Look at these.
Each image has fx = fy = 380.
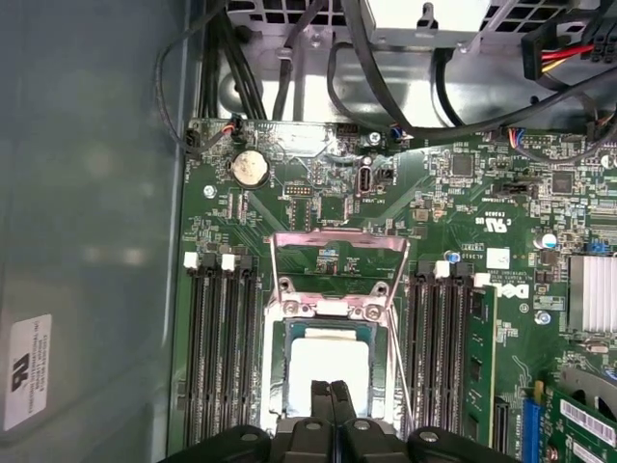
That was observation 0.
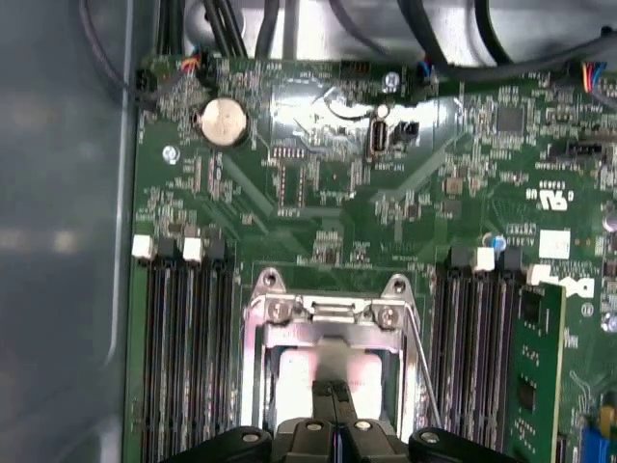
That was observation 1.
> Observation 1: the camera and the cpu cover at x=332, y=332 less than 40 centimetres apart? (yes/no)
yes
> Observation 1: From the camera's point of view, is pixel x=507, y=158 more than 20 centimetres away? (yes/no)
no
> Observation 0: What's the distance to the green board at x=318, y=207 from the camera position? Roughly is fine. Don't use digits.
twenty-two centimetres
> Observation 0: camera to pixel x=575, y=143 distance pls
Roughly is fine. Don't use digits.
twenty-two centimetres
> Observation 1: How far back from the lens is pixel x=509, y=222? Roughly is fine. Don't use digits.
sixteen centimetres
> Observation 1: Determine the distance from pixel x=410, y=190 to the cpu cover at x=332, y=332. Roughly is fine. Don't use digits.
seven centimetres
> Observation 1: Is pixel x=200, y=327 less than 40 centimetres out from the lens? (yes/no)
yes
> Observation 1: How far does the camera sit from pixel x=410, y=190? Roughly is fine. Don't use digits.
sixteen centimetres
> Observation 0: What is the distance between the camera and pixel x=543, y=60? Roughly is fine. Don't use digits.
nineteen centimetres
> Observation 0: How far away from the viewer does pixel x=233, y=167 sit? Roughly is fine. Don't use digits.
twenty-two centimetres
